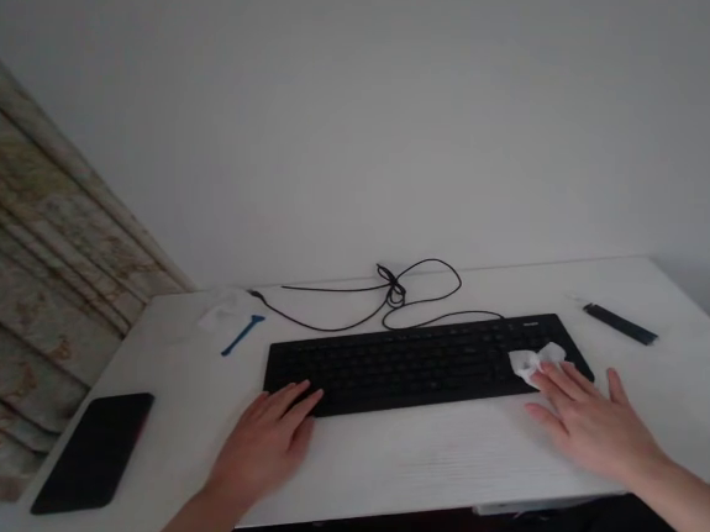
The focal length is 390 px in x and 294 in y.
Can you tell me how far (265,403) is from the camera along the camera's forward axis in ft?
1.48

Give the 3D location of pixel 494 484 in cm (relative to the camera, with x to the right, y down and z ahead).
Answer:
(14.7, 30.5, 36.1)

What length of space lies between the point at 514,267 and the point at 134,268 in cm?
63.2

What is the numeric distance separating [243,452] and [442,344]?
0.28m

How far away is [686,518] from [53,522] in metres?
0.59

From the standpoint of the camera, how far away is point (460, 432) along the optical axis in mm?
409

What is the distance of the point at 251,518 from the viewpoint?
0.36 m

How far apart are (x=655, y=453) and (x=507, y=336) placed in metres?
0.23

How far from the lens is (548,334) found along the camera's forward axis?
0.49 metres

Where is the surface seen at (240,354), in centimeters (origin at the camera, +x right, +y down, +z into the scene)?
(-16.2, 17.4, 58.1)

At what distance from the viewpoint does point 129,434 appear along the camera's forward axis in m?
0.50

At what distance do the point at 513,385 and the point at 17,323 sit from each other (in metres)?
0.56

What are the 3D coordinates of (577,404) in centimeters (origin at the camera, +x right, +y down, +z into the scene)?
(24.0, 19.8, 36.8)

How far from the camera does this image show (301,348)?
0.55 m

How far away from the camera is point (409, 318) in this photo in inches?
22.75

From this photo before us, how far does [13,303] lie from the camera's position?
1.528 feet

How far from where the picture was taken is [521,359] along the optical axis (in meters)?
0.45
